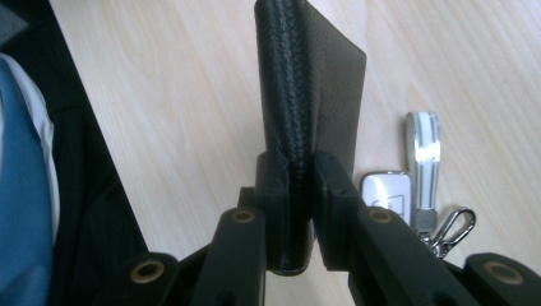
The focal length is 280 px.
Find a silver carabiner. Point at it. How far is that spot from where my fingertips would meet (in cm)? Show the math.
Where the fingertips would meet: pixel (291, 169), depth ~ 11.2 cm
Silver carabiner: pixel (442, 245), depth ~ 21.3 cm
Forward = object depth - fingertip depth = 21.3 - 11.2 = 10.1 cm
Right of the fingertips ~ 12.4 cm
Down from the fingertips ~ 6.5 cm
Distance = sqrt(forward**2 + right**2 + down**2) = sqrt(10.1**2 + 12.4**2 + 6.5**2) = 17.3 cm
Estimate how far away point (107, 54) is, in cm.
25.6
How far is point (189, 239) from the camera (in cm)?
24.1
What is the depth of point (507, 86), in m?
0.22
